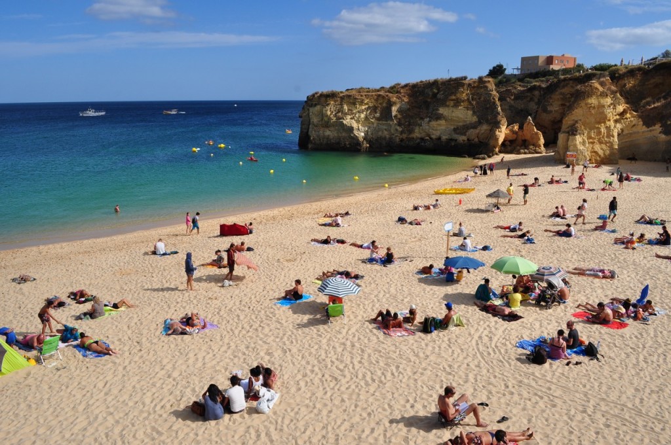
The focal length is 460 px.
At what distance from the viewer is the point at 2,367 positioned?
9.14m

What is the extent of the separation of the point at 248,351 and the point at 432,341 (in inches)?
157

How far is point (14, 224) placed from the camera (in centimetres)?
2353

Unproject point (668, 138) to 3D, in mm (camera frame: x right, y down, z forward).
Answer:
(22702, -5748, 31672)

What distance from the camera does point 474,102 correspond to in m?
44.1

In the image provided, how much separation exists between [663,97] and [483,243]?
24.0 metres

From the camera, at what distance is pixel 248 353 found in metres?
9.85

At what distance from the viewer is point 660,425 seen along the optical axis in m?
7.32

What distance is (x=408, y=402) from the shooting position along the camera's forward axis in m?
8.05

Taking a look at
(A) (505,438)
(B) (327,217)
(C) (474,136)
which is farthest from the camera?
(C) (474,136)

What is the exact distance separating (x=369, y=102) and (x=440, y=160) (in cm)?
1010

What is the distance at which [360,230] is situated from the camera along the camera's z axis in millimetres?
20016

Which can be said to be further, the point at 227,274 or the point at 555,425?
the point at 227,274

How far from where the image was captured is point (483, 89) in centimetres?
4350

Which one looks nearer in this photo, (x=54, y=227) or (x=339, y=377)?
(x=339, y=377)

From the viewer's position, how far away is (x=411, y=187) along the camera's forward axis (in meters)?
31.5

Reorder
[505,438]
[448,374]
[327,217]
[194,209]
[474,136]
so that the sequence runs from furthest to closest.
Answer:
1. [474,136]
2. [194,209]
3. [327,217]
4. [448,374]
5. [505,438]

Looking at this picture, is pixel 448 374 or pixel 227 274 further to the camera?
pixel 227 274

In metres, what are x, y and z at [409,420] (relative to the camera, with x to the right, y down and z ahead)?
(1.22, 3.24, 7.59)

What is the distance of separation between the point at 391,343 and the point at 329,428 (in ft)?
9.93

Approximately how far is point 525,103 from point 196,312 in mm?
44531

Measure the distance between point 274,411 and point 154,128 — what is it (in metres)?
80.3

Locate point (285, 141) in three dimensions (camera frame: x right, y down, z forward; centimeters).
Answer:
(-673, -1095, 6225)
